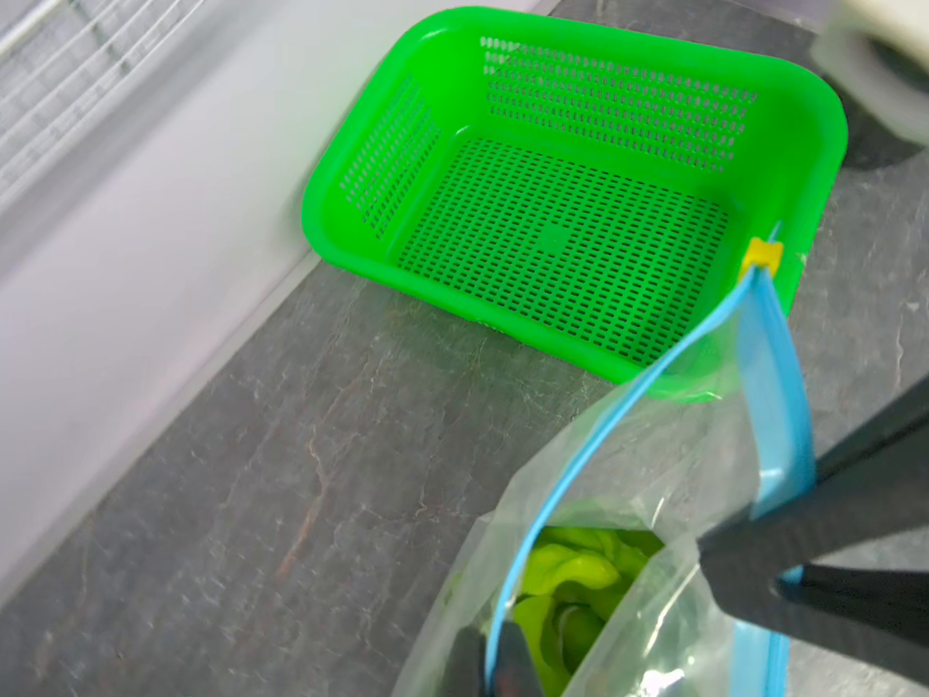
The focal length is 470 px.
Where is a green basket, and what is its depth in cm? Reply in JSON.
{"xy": [554, 173], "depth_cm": 46.5}
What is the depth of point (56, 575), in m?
0.44
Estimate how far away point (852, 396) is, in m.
0.36
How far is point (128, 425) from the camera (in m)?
0.48
